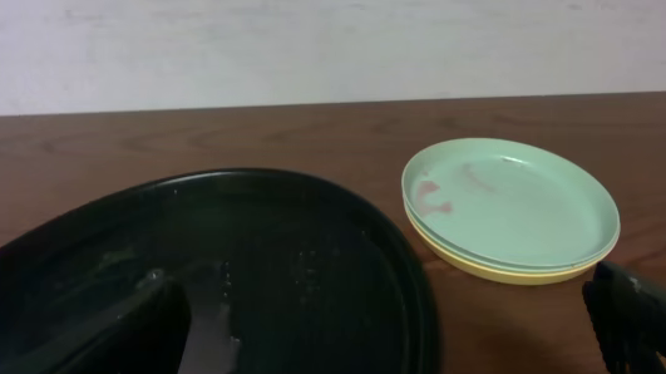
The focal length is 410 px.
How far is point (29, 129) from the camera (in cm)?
57.0
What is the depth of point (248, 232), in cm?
36.4
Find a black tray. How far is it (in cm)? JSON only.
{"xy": [292, 264], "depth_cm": 33.1}
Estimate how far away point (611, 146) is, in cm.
48.8
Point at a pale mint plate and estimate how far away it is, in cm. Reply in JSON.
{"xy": [503, 201], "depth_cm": 38.4}
